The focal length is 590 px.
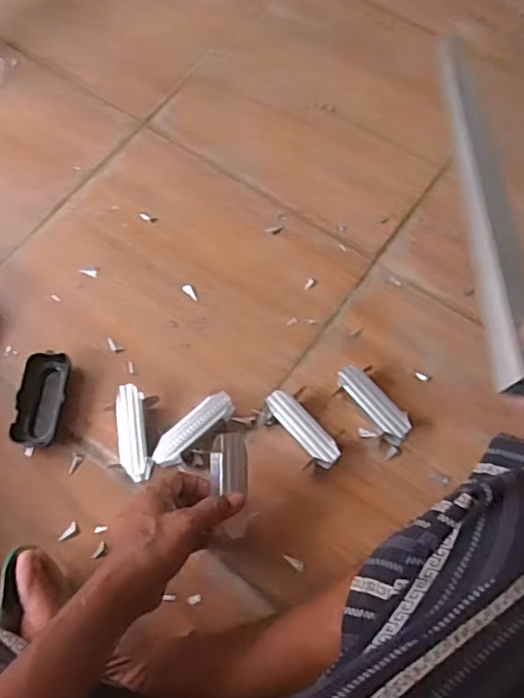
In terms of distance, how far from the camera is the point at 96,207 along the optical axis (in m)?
0.81

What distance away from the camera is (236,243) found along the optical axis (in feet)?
2.55

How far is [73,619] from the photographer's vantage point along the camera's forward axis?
447 mm

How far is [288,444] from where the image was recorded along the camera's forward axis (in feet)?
2.22

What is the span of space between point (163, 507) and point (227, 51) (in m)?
0.71

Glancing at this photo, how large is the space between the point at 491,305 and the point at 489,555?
20.4 cm

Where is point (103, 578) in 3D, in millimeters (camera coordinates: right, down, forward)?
(-128, 185, 485)

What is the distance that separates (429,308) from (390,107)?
31.8 cm

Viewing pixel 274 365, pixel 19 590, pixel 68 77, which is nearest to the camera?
pixel 19 590

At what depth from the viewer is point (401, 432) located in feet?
2.11

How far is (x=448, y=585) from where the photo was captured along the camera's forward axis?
483 mm

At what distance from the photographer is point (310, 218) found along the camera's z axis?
785mm

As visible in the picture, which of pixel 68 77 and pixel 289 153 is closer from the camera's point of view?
pixel 289 153

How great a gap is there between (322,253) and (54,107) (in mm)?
470

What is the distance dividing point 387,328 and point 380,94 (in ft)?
1.22

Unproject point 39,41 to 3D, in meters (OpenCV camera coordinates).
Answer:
(-0.357, -0.494, 0.950)

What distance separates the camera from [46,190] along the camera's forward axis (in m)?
0.82

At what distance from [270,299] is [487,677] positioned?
0.46 m

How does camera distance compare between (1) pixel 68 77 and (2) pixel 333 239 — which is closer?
(2) pixel 333 239

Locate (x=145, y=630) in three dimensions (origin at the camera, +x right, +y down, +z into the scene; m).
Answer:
(-0.113, 0.273, 0.584)

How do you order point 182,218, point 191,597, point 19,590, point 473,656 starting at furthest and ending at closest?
point 182,218 > point 191,597 > point 19,590 > point 473,656

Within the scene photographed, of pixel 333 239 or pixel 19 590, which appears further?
pixel 333 239

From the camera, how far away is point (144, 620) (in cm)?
60.0
